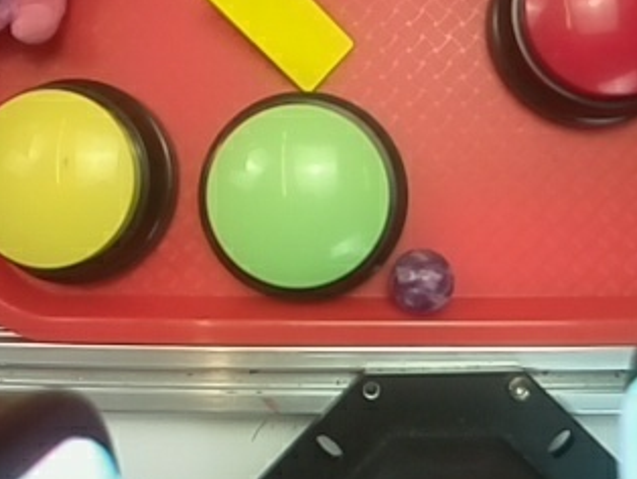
Straight-line distance, the green button near [301, 193] to the surface at [116, 234]: 7.5 cm.
The small yellow wedge block near [274, 9] appears at a camera distance of 27.2 cm.
The distance from the yellow button near [53, 179] to the small yellow wedge block near [274, 9] is 11.1 cm.
The green button near [301, 193] sits 25.4 cm from the camera.
The camera's distance to the surface at [116, 234] comes out to 26.7 cm.
From the viewpoint of this photo, the surface at [59, 206] is 26.5 cm away.
